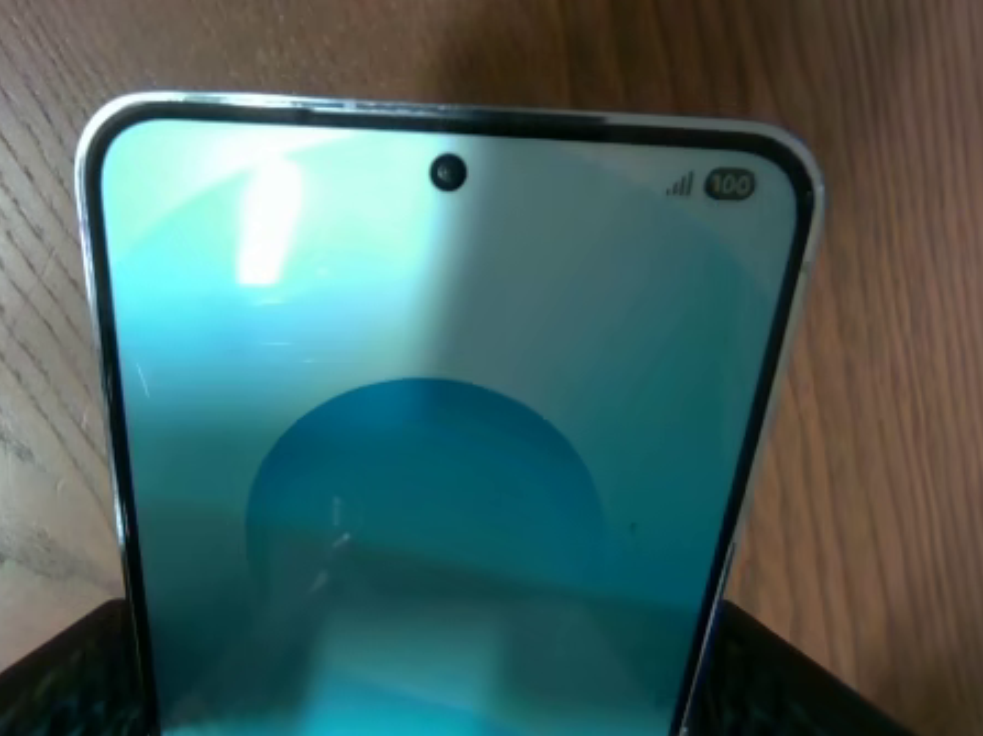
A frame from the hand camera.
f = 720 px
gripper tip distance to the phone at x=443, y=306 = 5 cm.
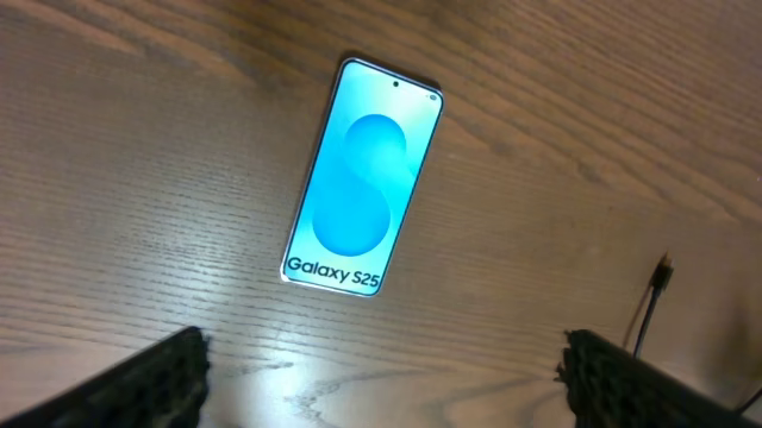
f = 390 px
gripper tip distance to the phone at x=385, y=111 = 18 cm.
